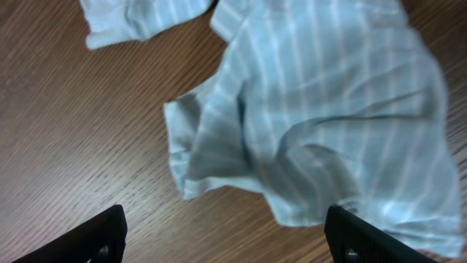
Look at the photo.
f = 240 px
With a tolerance of 23 millimetres, is the gripper pointed at the garment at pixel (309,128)? Answer: no
If we only count the gripper's forward direction, how far is the garment from the fingertips? No need to be exact. Answer: 38 millimetres
